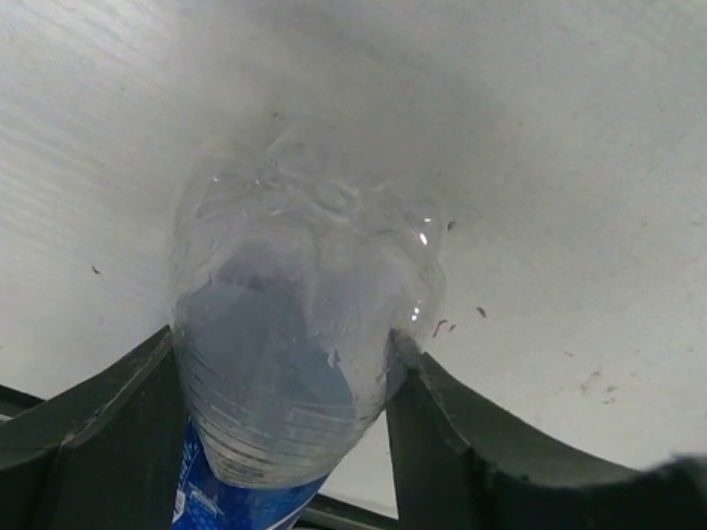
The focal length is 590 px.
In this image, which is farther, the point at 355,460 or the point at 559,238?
the point at 355,460

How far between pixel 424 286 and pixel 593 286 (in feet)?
0.19

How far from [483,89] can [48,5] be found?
0.357 ft

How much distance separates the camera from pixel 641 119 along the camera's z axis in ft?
0.55

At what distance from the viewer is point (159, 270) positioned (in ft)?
0.60

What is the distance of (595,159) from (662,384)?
112 mm

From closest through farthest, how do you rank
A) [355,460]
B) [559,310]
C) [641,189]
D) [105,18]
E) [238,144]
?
[105,18], [238,144], [641,189], [559,310], [355,460]

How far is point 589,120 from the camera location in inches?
6.52

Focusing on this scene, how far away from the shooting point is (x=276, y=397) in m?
0.14

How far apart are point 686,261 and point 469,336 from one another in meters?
0.07

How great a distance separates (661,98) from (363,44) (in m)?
0.08

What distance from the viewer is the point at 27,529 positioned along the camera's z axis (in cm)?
6.2

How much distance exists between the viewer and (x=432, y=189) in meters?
0.17

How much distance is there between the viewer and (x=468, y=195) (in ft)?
0.58

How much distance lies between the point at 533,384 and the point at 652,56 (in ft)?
0.41

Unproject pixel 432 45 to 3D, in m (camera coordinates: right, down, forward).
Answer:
(0.019, -0.055, 0.149)

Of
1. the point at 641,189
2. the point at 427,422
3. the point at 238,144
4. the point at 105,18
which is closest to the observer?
the point at 427,422

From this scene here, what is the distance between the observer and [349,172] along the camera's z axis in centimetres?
16.7

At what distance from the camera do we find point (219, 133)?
0.16 metres

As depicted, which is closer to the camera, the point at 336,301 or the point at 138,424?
the point at 138,424

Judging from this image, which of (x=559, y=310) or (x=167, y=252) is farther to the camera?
(x=559, y=310)

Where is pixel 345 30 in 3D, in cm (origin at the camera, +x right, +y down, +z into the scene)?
(-0.2, -5.7, 14.4)

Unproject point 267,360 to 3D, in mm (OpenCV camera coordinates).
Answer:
(-21, 23, 139)
